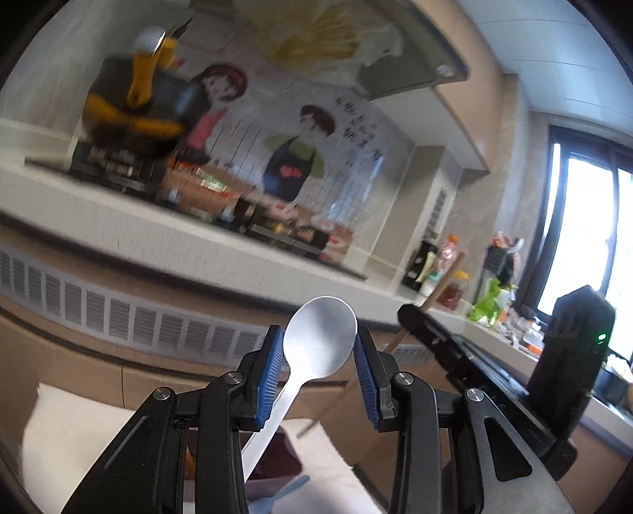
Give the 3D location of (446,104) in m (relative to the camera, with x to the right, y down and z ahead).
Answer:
(0.462, -0.586, 0.635)

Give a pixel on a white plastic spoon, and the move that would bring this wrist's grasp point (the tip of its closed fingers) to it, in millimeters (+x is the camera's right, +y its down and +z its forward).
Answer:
(320, 336), offset (2, 5, 6)

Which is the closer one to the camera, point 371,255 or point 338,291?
point 338,291

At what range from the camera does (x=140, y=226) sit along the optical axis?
0.648 feet

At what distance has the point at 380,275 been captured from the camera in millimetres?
1071

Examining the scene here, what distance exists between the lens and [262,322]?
0.334 metres

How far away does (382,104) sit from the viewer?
85.1cm

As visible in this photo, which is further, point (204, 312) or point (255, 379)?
point (204, 312)

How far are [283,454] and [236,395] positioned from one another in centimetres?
29.5

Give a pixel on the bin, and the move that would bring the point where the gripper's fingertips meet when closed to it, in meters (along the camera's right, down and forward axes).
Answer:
[276, 454], offset (-0.059, 0.240, 0.148)

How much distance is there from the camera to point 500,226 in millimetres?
873

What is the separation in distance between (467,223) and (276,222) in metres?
0.893

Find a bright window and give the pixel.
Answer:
[586, 237]

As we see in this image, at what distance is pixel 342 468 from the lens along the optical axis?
340 millimetres

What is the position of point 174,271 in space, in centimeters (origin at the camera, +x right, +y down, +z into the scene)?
(-15.4, 0.5, 23.1)

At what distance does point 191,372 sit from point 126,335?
0.112 m

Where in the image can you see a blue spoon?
(293, 486)

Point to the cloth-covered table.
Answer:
[78,435]

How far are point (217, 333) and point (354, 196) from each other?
85.8 centimetres

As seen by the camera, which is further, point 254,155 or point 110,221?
point 254,155

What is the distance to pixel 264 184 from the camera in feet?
2.680

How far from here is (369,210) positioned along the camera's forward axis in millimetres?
1071
